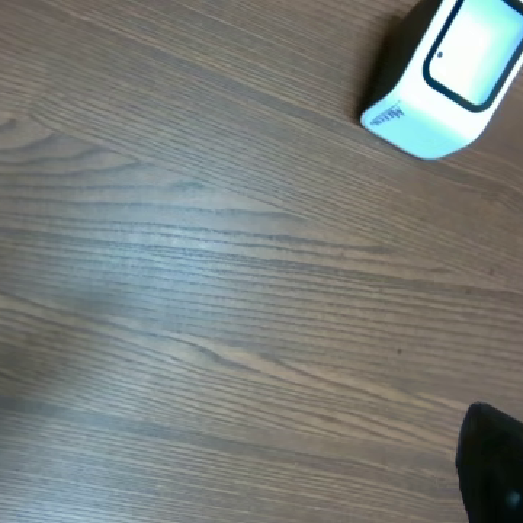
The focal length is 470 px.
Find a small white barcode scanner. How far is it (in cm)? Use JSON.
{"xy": [461, 42], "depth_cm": 36.3}
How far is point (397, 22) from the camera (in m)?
0.437
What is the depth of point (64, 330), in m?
0.348
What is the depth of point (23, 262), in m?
0.340
